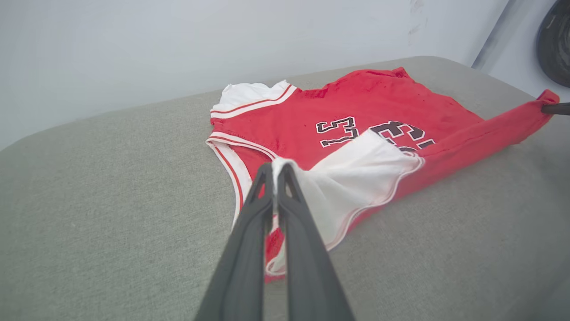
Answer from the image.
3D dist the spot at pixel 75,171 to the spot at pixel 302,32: 61 cm
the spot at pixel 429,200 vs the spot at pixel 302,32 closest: the spot at pixel 429,200
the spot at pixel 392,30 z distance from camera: 74 cm
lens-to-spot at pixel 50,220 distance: 23 cm
